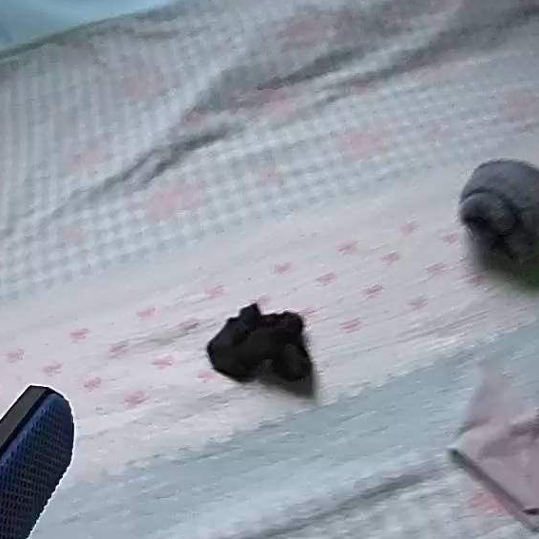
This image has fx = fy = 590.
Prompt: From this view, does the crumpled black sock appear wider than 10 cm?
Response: No

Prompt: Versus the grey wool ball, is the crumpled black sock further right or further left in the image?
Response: Left

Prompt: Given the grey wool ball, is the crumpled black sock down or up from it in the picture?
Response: Down

